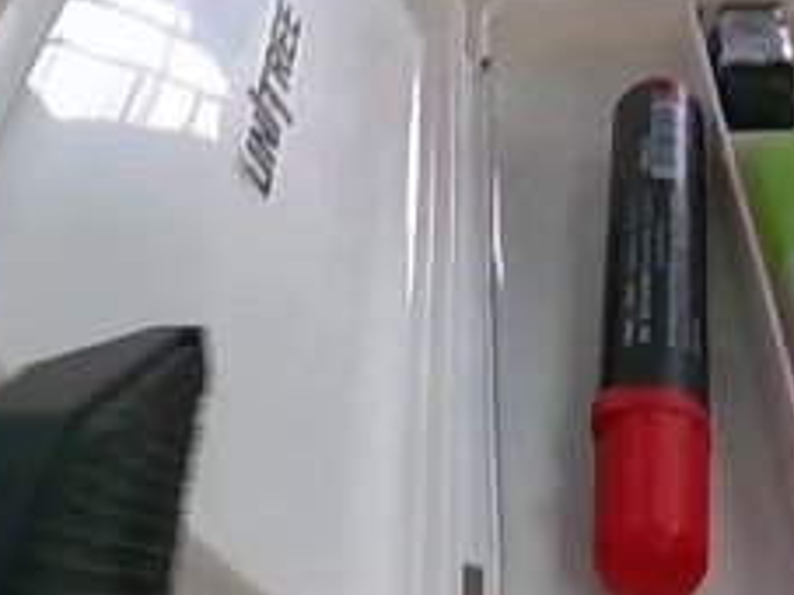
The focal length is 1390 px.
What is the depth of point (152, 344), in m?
0.100
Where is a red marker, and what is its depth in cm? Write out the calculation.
Location: (645, 421)
Edges: (603, 344), (704, 344)
Apparent span = 704 - 603 = 101 px
Physical span ≈ 1.6 cm
Depth = focal length × physical span / apparent span = 1390 × 1.6 / 101 = 22.0 cm
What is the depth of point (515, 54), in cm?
30.5
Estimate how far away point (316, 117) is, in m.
0.225
